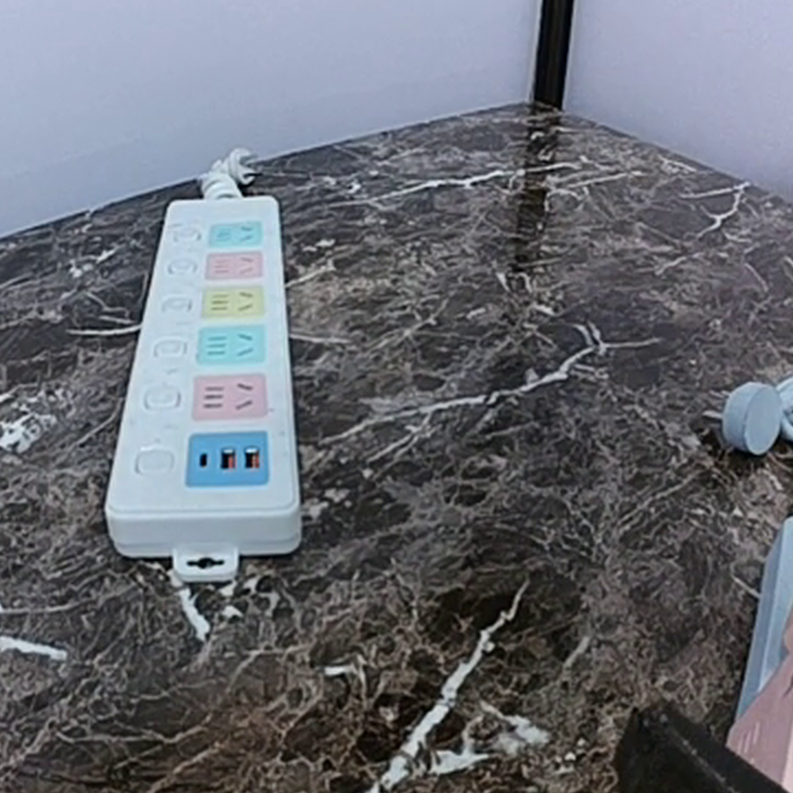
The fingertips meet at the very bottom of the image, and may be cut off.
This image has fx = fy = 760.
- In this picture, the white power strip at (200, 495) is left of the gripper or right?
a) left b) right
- a) left
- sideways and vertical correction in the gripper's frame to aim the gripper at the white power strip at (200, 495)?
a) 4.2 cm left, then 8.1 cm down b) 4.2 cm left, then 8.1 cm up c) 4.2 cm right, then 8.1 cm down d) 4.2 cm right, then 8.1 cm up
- a) 4.2 cm left, then 8.1 cm down
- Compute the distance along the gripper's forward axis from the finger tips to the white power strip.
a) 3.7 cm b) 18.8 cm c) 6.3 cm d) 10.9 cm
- b) 18.8 cm
